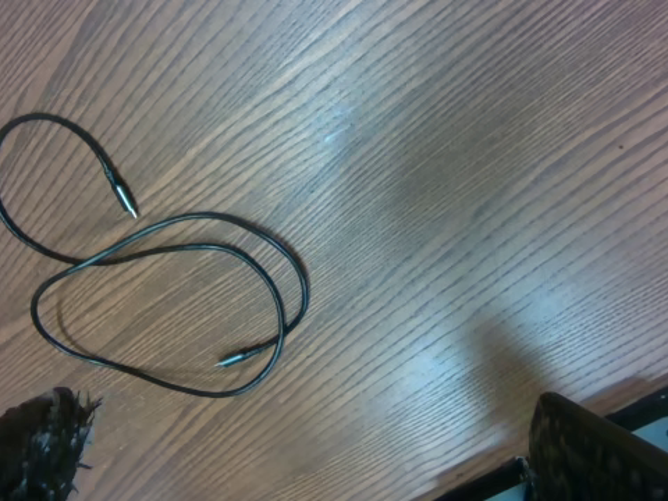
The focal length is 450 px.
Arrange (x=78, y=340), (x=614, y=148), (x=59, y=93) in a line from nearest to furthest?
1. (x=614, y=148)
2. (x=59, y=93)
3. (x=78, y=340)

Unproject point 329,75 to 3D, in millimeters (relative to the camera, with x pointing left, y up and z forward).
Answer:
(4, 121, 311)

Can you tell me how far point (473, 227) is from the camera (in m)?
0.332

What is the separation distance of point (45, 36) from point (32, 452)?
35.4cm

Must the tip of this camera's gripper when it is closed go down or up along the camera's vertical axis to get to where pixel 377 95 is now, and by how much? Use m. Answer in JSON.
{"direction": "up", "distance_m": 0.141}

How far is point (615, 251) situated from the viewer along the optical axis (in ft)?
1.073

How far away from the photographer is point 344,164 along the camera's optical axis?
32.8cm

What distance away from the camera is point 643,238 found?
32.2 cm

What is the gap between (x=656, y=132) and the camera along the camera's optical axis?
0.987 feet

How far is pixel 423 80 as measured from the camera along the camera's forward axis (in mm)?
305

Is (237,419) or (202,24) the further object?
(237,419)

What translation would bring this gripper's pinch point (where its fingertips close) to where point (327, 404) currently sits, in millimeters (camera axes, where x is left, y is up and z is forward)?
(1, -99, 298)

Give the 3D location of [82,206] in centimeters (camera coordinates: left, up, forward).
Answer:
(20.7, 3.6, 36.0)

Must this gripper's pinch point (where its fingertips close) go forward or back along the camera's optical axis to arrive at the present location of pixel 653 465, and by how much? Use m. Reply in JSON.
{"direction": "back", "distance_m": 0.027}

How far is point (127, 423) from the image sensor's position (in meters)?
0.424

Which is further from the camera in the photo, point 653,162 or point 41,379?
point 41,379

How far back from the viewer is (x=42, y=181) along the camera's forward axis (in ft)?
1.171

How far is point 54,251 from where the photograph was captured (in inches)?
14.76

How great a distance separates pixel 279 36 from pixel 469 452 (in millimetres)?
361

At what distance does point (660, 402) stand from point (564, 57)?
0.865ft

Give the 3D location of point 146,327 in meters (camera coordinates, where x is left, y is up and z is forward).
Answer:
(0.164, -0.068, 0.388)

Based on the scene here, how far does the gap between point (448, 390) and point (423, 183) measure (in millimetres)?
173

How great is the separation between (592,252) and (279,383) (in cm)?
26.6

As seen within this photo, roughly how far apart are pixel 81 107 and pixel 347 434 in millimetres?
347

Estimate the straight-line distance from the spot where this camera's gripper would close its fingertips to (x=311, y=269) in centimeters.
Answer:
26.2

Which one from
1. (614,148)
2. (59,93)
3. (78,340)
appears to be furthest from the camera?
(78,340)
